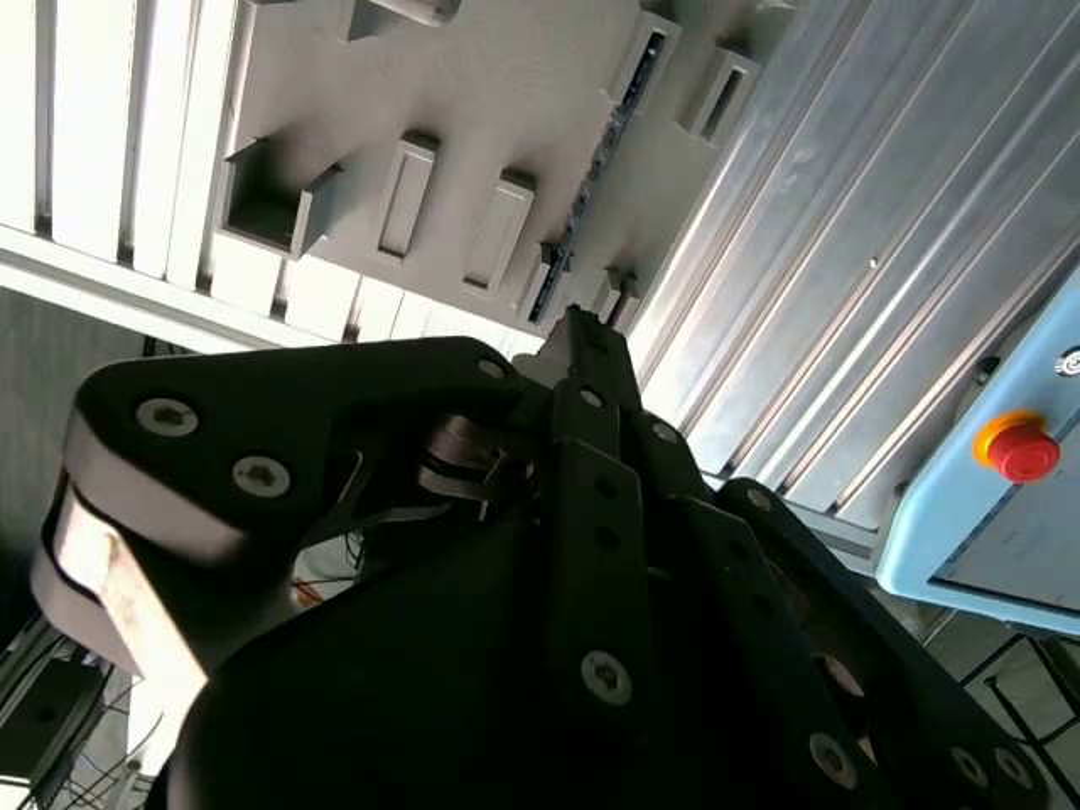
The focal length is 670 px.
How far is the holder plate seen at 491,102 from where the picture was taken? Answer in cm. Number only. 29.3
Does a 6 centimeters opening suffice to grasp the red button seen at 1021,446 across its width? yes
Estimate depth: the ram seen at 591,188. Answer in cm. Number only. 30.5
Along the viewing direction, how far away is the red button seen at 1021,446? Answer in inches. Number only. 12.9
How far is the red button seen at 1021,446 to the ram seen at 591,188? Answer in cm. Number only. 24.8
